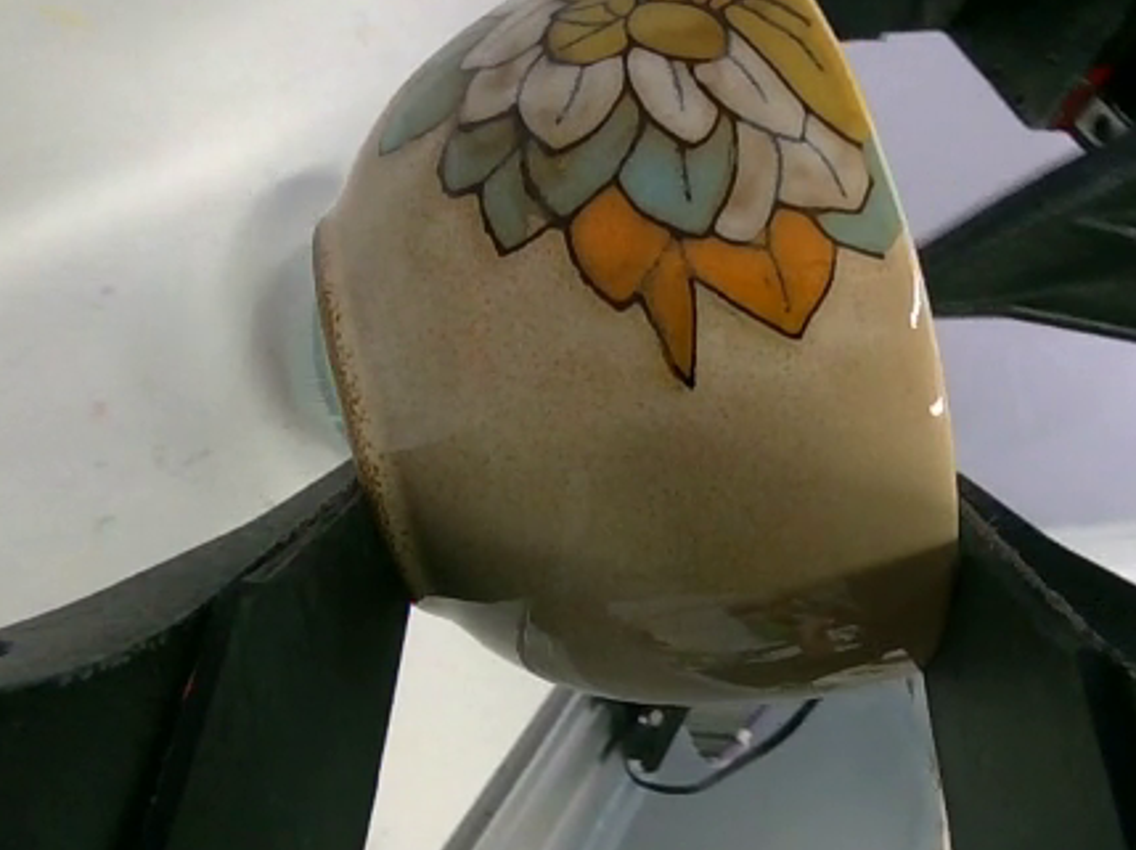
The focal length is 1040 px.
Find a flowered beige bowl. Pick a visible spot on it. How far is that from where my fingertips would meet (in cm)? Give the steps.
Where the fingertips would meet: at (672, 474), depth ≈ 14.9 cm
Flowered beige bowl: at (620, 289), depth ≈ 10.7 cm
Forward = object depth - fingertip depth = 10.7 - 14.9 = -4.2 cm
Right of the fingertips ≈ -0.4 cm
Down from the fingertips ≈ -2.4 cm
Distance = √(forward² + right² + down²) = √((-4.2)² + (-0.4)² + (-2.4)²) = 4.9 cm
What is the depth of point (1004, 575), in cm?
10.3
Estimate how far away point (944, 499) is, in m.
0.11
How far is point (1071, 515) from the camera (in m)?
0.87
